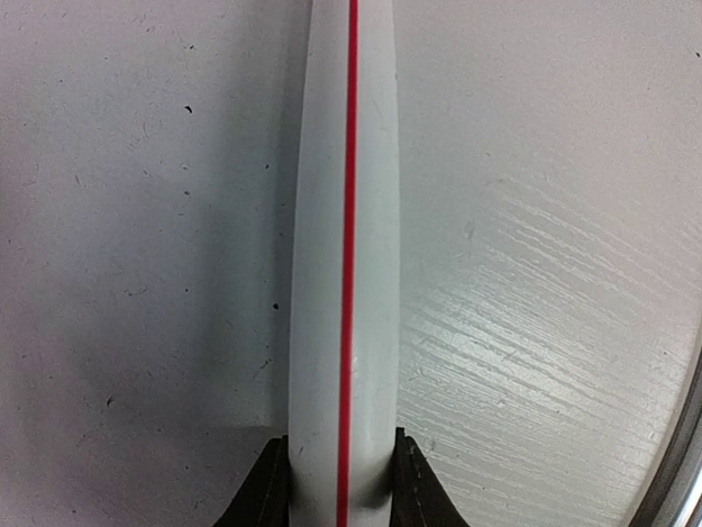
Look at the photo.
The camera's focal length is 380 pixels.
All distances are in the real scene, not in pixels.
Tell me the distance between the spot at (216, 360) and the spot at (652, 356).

0.139m

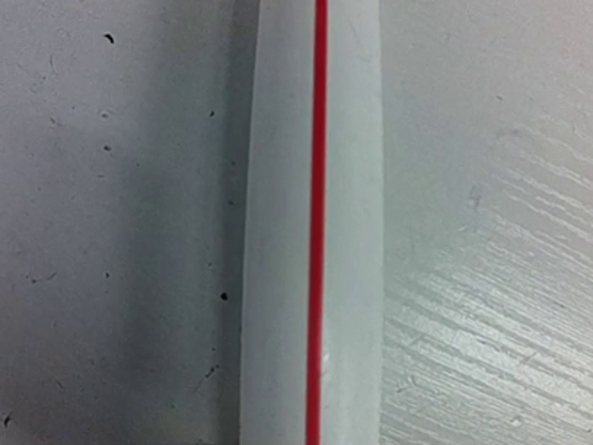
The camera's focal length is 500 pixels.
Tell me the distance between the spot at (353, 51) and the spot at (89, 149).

0.064m

